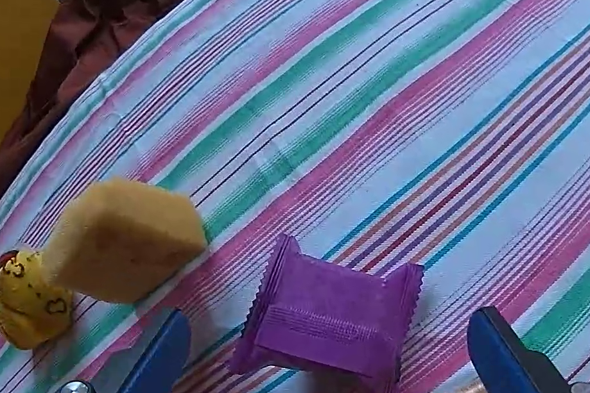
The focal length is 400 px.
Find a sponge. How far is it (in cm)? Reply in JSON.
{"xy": [124, 236], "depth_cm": 14.4}
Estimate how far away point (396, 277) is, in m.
0.14
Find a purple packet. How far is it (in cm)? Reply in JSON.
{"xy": [316, 313], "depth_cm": 12.6}
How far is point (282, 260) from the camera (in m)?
0.15
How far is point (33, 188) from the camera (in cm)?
27.2
